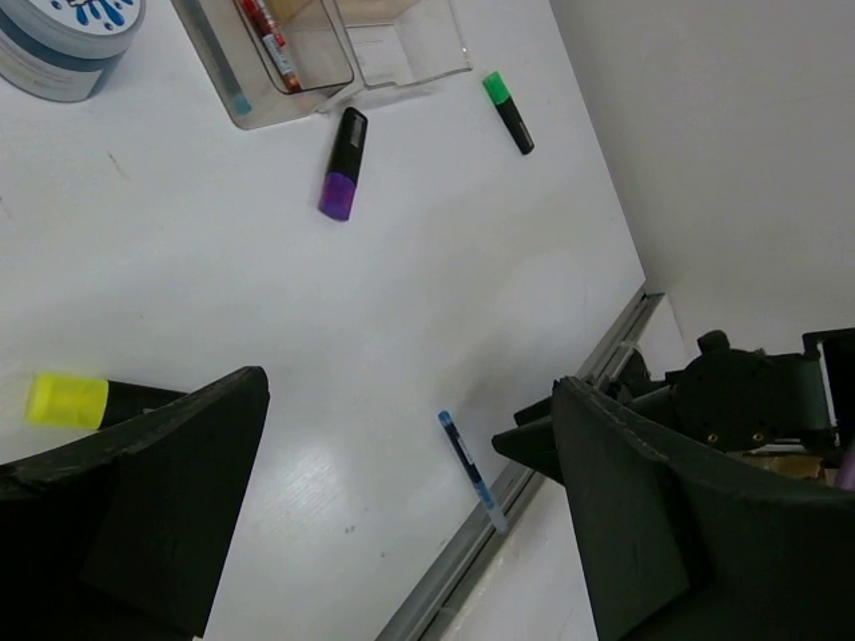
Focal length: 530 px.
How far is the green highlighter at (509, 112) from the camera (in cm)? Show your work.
True span ~ 10.5 cm
Edges: (489, 75), (531, 152)
Span in the image = sqrt((531 - 489)**2 + (152 - 75)**2) = 88 px
Depth = focal length * true span / span in the image = 530 * 10.5 / 88 = 63.2 cm
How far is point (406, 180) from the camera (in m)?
0.505
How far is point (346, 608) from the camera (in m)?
0.385
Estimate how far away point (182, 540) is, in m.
0.102
